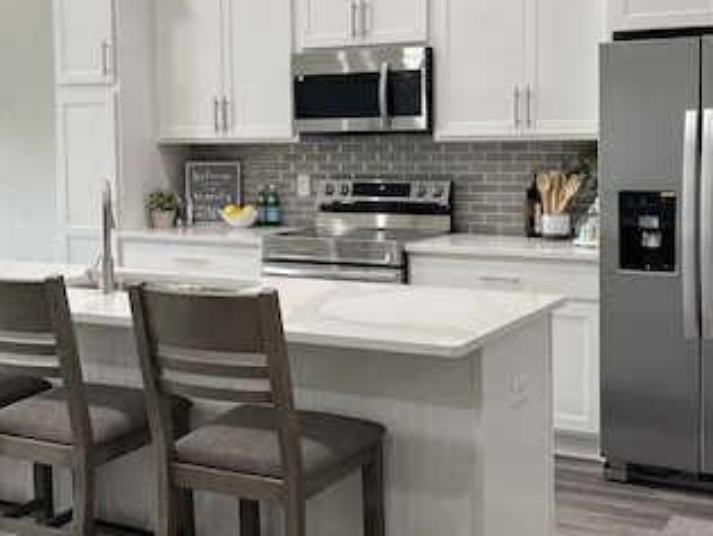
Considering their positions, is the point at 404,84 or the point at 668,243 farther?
the point at 404,84

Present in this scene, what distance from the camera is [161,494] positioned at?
287 centimetres

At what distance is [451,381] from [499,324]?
200 mm

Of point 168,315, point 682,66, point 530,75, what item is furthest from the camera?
point 530,75

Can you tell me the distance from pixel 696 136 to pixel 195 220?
302 cm

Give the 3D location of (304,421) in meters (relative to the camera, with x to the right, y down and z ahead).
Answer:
(-0.14, 0.41, 3.00)

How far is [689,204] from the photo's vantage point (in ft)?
13.6

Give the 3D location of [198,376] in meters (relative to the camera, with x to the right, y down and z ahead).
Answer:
(-0.39, 0.26, 2.75)

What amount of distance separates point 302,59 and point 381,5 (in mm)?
502

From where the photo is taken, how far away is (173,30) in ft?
19.3

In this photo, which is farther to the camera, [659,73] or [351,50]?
[351,50]

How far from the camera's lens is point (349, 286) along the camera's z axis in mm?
3689

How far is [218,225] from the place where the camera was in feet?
20.0

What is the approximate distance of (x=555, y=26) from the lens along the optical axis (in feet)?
15.9

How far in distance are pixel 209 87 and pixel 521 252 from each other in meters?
2.02

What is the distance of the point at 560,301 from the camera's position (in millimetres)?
3342

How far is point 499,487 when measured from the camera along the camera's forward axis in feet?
10.2

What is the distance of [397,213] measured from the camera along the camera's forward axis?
5682 millimetres

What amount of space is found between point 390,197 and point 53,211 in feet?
7.45

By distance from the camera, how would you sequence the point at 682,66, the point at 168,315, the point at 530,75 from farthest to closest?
the point at 530,75 → the point at 682,66 → the point at 168,315

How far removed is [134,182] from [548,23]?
7.70 feet

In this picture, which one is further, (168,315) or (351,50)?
(351,50)

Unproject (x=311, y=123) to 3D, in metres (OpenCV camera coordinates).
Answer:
(-0.22, -0.72, 5.52)
